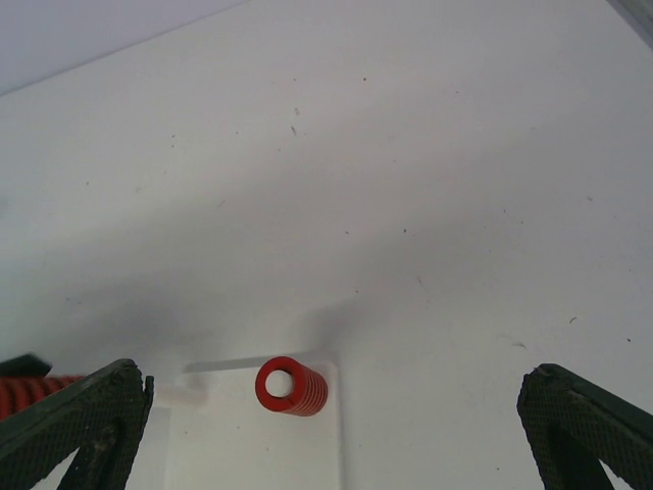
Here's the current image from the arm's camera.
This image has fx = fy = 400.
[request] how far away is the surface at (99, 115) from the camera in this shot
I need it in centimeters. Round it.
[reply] Roughly 48 centimeters
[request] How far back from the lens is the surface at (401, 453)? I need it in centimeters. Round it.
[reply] Roughly 25 centimeters
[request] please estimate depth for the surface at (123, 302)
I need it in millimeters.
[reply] Roughly 353 millimeters
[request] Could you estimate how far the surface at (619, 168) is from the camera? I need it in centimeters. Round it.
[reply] Roughly 30 centimeters
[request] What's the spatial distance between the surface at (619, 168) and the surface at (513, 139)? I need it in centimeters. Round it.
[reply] Roughly 8 centimeters
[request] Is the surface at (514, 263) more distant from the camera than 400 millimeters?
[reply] No
